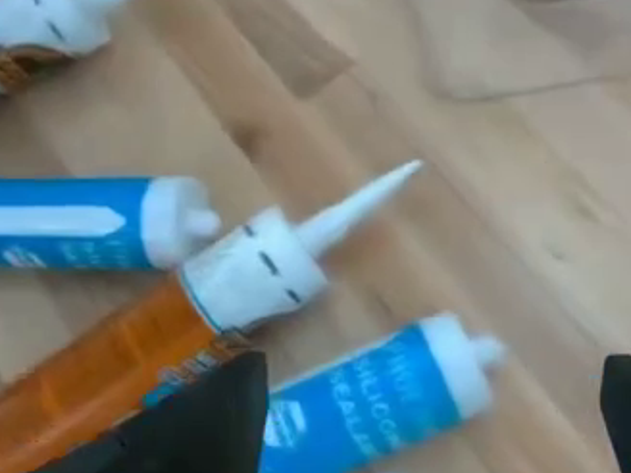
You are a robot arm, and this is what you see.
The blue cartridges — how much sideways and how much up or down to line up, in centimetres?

left: 1.5 cm / down: 8.8 cm

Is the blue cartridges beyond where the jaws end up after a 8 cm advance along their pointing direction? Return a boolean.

true

